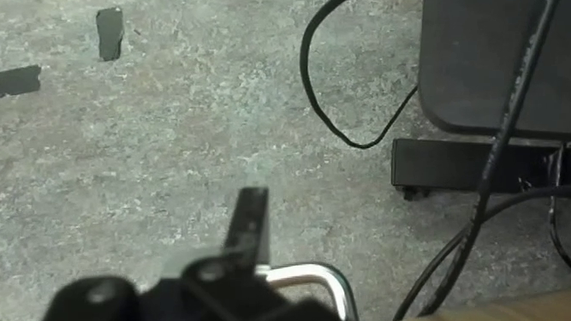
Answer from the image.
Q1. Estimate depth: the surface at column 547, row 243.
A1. 920 millimetres.

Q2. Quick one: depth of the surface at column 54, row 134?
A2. 1103 millimetres.

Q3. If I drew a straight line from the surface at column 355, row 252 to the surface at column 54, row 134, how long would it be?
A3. 555 millimetres.

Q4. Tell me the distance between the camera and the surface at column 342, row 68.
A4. 1031 millimetres.

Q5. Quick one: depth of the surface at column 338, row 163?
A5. 1005 millimetres.

